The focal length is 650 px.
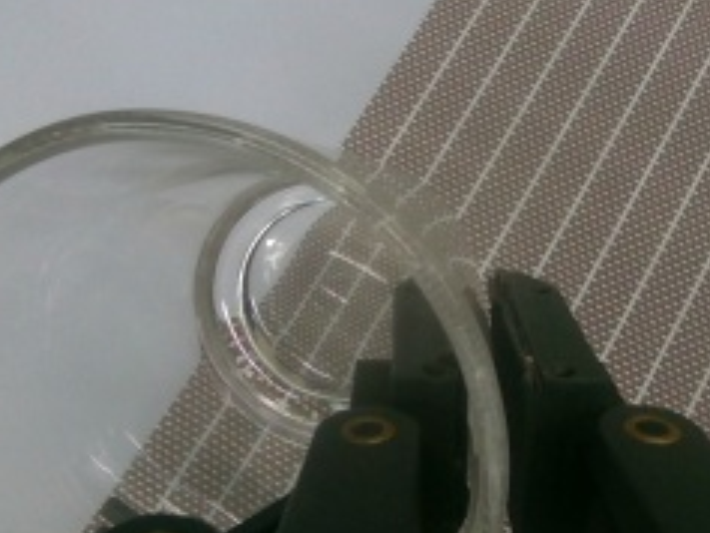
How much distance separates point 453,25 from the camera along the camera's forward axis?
0.615ft

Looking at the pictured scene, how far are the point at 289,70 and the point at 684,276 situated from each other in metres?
0.12

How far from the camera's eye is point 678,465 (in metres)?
0.06

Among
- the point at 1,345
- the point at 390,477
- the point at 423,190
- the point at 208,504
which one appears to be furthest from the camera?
the point at 423,190

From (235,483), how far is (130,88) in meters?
0.12

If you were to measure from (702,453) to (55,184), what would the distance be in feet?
0.50

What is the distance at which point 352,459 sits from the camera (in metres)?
0.07

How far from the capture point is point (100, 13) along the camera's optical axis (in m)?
0.20

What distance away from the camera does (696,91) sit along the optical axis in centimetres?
17.8

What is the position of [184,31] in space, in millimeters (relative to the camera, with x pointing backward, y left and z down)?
(-193, 48, -68)

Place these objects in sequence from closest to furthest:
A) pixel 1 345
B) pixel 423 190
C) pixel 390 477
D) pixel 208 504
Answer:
pixel 390 477
pixel 208 504
pixel 1 345
pixel 423 190

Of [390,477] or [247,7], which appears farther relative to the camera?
[247,7]

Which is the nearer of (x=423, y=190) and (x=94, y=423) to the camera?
(x=94, y=423)

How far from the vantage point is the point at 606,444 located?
6.6 cm

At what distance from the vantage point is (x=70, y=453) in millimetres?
147

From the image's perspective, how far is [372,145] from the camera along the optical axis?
181 mm

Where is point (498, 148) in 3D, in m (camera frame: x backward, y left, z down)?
(-0.178, -0.040, -0.033)

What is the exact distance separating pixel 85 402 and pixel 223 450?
0.04 m

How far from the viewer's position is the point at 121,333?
0.503ft

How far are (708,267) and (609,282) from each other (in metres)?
0.03

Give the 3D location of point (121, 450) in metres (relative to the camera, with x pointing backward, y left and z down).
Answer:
(-0.145, 0.050, 0.040)

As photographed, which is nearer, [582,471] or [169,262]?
[582,471]

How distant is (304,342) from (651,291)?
9.3 centimetres
